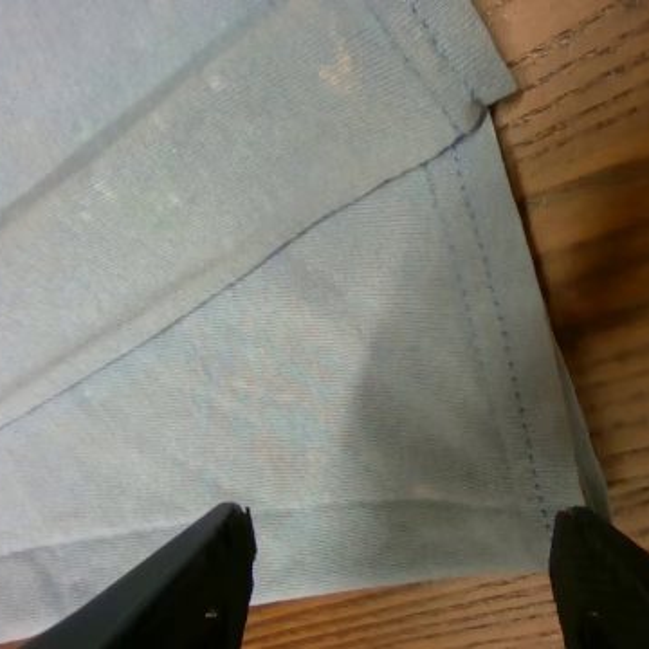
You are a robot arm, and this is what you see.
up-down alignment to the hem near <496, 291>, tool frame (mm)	up by 25
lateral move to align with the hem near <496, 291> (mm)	right by 20
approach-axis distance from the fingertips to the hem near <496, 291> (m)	0.044
